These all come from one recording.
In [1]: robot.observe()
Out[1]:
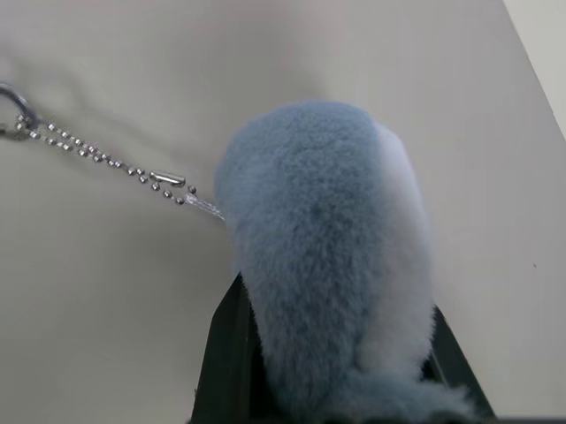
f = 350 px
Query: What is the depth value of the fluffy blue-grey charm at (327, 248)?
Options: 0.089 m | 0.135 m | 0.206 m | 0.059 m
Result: 0.059 m
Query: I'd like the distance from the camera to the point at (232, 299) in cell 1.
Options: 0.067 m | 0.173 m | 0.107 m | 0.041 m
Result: 0.067 m
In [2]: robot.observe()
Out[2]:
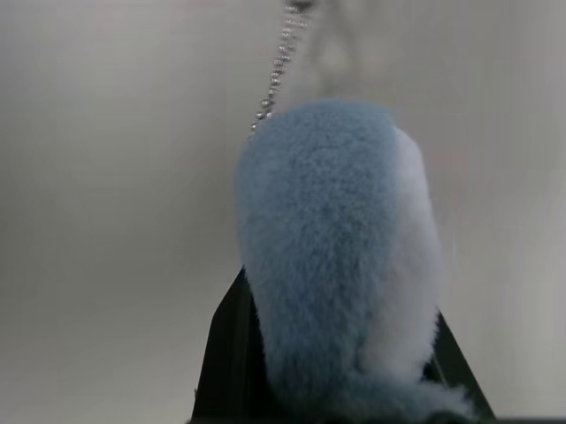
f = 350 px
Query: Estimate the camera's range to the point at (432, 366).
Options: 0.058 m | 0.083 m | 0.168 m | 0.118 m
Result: 0.058 m
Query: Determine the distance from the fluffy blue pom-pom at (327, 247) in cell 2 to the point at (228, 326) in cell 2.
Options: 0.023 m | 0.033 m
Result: 0.023 m
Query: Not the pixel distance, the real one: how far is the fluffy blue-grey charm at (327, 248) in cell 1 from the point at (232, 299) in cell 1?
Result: 0.022 m
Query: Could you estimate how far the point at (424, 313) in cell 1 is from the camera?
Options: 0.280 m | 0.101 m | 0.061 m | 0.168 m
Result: 0.061 m
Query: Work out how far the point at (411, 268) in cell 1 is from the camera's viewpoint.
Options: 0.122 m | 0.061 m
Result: 0.061 m
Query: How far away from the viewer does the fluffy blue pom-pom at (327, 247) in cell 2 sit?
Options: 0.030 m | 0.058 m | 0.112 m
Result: 0.058 m
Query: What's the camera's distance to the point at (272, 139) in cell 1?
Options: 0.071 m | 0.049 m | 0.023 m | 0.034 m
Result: 0.071 m
